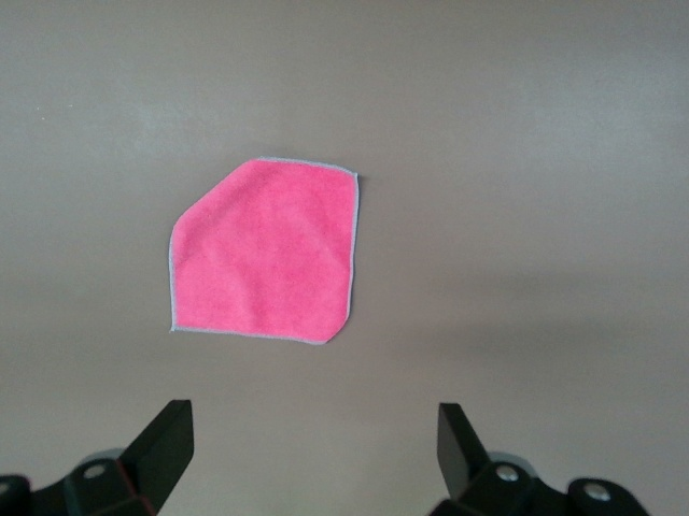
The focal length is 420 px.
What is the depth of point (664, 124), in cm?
50.8
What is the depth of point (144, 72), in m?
0.50
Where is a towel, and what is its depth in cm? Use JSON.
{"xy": [262, 252], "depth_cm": 53.9}
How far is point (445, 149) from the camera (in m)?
0.52
